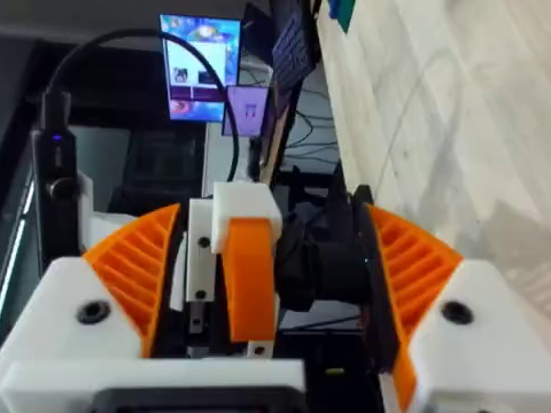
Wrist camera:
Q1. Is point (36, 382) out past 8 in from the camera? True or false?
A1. False

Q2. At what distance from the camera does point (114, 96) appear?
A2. Around 96.9 in.

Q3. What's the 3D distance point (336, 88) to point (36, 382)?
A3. It's about 24.8 in.

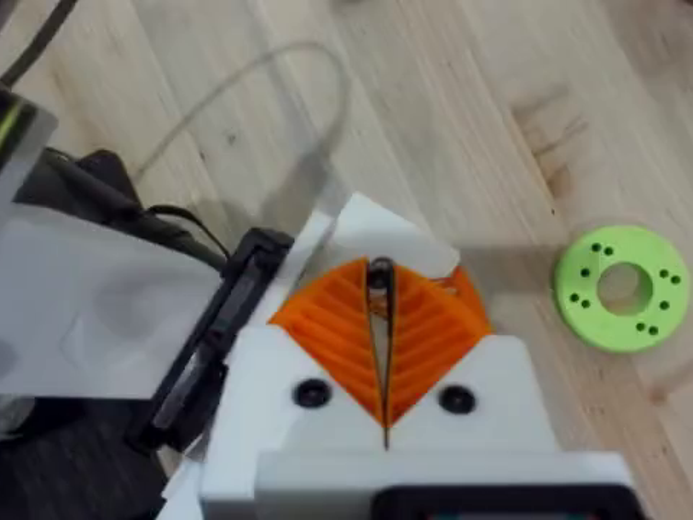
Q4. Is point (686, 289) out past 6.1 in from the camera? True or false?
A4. True

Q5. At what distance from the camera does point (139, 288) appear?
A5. Around 7.4 in.

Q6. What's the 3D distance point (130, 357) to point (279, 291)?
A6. It's about 2.3 in.

